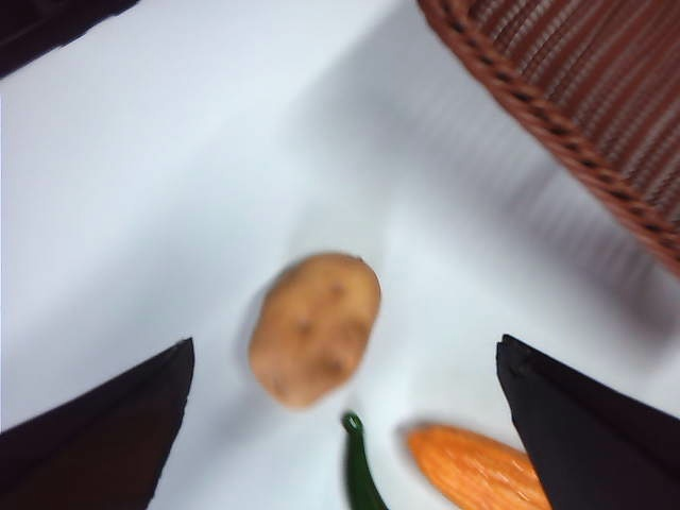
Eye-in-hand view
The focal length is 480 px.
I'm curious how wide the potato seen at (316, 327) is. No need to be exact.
6 cm
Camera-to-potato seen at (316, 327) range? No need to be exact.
26 cm
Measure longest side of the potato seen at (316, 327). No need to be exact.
9 cm
